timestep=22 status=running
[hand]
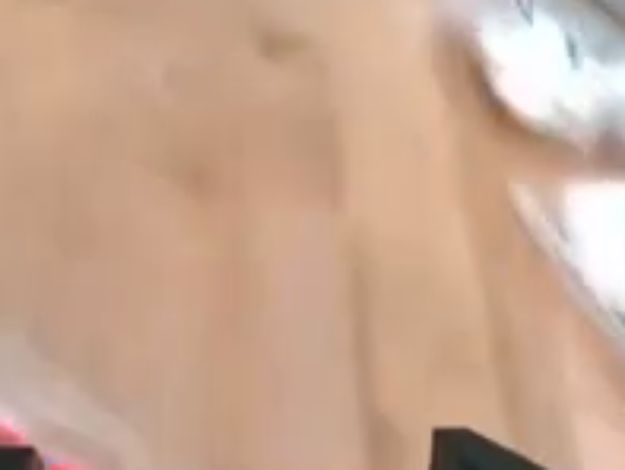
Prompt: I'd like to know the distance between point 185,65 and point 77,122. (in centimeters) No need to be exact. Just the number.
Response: 6

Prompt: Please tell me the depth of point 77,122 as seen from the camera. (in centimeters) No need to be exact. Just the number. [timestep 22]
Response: 31

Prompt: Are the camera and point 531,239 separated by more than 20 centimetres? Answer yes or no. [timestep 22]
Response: Yes

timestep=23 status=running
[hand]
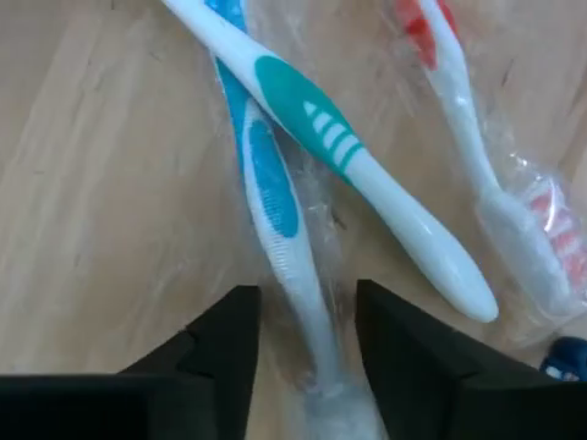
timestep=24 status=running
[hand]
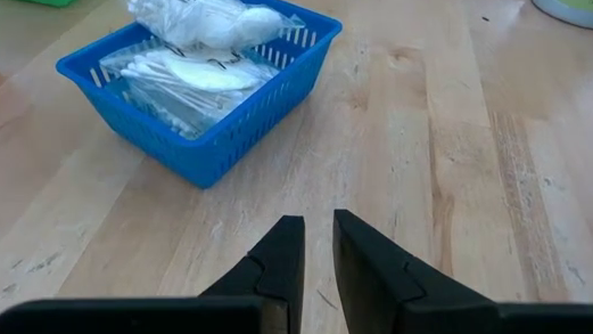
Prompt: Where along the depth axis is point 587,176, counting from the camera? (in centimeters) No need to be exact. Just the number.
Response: 26

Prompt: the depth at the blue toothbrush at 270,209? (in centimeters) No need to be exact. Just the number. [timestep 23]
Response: 8

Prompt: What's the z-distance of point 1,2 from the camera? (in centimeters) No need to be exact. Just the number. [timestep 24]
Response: 35

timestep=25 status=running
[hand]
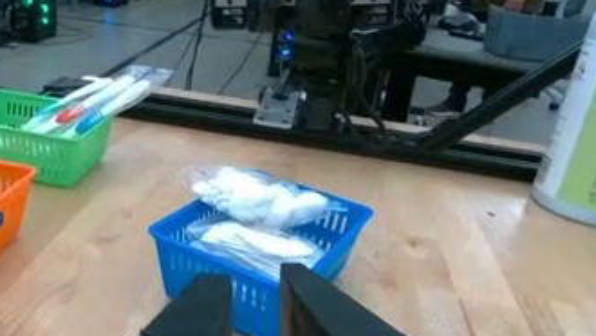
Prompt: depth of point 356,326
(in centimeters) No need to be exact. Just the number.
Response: 8

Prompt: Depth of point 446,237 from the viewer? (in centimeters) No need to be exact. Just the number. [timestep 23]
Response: 8

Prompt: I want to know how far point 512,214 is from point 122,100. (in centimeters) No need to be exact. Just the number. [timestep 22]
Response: 14

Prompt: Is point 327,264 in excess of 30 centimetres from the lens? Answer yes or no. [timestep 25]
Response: Yes

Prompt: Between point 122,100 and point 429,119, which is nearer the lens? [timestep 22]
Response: point 122,100

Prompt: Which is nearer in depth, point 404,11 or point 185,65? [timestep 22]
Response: point 185,65

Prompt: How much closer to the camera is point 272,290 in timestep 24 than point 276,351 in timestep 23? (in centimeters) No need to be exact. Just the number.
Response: 3

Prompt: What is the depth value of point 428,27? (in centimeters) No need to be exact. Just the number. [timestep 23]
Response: 9

